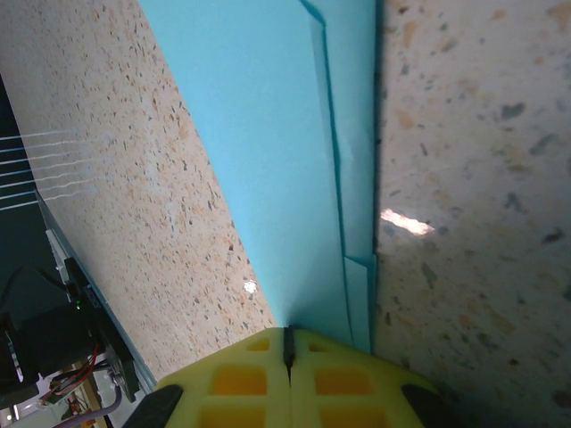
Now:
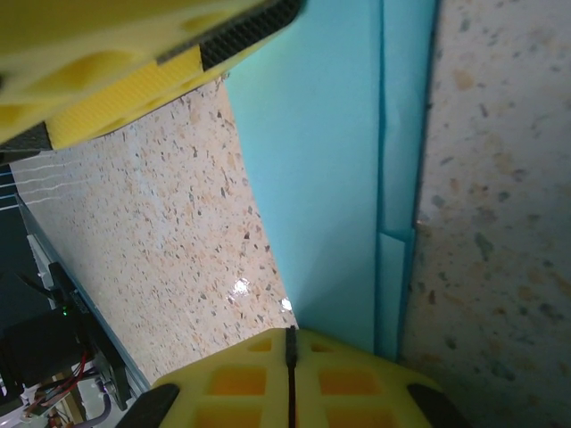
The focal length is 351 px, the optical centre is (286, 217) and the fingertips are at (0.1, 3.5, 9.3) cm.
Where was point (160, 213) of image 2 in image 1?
[157, 220]
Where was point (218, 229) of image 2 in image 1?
[207, 239]
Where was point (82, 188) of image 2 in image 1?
[91, 190]
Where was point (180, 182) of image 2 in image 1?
[173, 192]
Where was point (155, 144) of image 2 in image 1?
[151, 155]
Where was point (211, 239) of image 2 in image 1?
[201, 248]
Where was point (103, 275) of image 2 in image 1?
[112, 273]
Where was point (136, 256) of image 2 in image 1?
[139, 258]
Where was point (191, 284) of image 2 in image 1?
[186, 288]
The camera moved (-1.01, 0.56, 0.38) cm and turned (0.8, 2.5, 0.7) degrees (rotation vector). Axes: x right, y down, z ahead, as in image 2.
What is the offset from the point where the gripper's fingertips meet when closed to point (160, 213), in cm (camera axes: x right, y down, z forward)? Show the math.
Match in image 1: (157, 220)
Lens distortion: small
Corrected for the turn = (157, 220) rotated by (-0.8, -2.5, -0.7) degrees = (139, 227)
Shift in x = 139 - 160 = -21 px
Pixels from centre = 139 - 286 = -147 px
Depth = (focal length * move right - pixels from centre * move ahead) / shift = (351 * (-1.01) - (-147) * 0.38) / (-21) = (-354.51 - (-55.86)) / (-21) = -298.65 / (-21) = 14.2 cm
Right of the camera = (x - centre x) * depth / focal length = (160 - 286) * 14.2 / 351 = -5.1 cm
Down from the camera = (y - centre y) * depth / focal length = (213 - 217) * 14.2 / 351 = -0.2 cm
Offset = (right, down, depth) - fingertips = (-5.1, -0.2, 14.2) - (0.1, 3.5, 9.3) = (-5.2, -3.7, 4.9) cm
Would closing now pinch that exact spot? no
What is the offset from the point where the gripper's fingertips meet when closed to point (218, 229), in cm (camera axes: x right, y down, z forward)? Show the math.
Match in image 1: (207, 239)
Lens distortion: small
Corrected for the turn = (207, 239) rotated by (-0.8, -2.5, -0.7) degrees = (191, 245)
Shift in x = 191 - 218 = -27 px
Pixels from centre = 191 - 286 = -95 px
Depth = (focal length * move right - pixels from centre * move ahead) / shift = (351 * (-1.01) - (-95) * 0.38) / (-27) = (-354.51 - (-36.1)) / (-27) = -318.41 / (-27) = 11.8 cm
Right of the camera = (x - centre x) * depth / focal length = (218 - 286) * 11.8 / 351 = -2.3 cm
Down from the camera = (y - centre y) * depth / focal length = (229 - 217) * 11.8 / 351 = 0.4 cm
Offset = (right, down, depth) - fingertips = (-2.3, 0.4, 11.8) - (0.1, 3.5, 9.3) = (-2.4, -3.1, 2.5) cm
Would closing now pinch that exact spot? no
